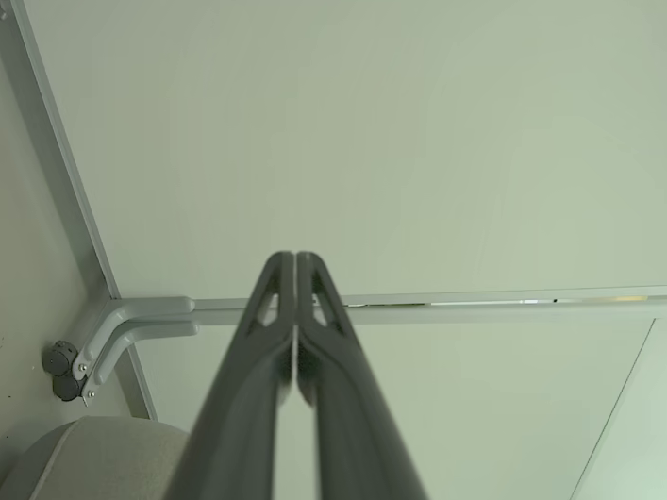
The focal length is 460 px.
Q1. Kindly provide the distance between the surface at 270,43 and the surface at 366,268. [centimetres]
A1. 45.9 centimetres.

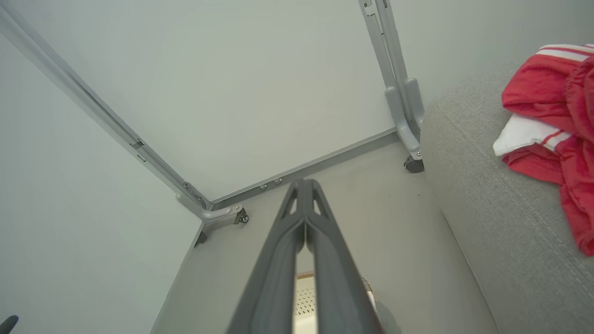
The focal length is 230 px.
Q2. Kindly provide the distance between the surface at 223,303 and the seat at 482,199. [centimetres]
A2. 79.5 centimetres.

